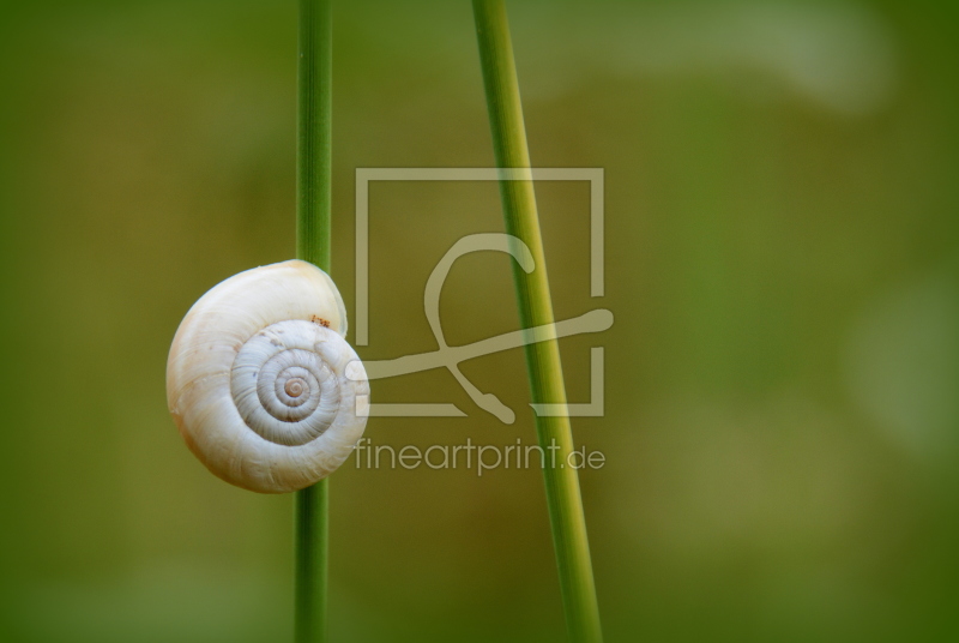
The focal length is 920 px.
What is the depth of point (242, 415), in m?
0.061
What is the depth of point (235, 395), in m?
0.061
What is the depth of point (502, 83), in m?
0.049
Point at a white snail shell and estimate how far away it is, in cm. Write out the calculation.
Pixel: (267, 378)
Edges: (265, 268), (272, 491)
Size in pixels = sqrt((272 - 265)**2 + (491 - 268)**2) = 223 px
Actual size ~ 1.5 cm
Distance from the camera = focal length * actual size / size in pixels = 920 * 1.5 / 223 = 6.2 cm
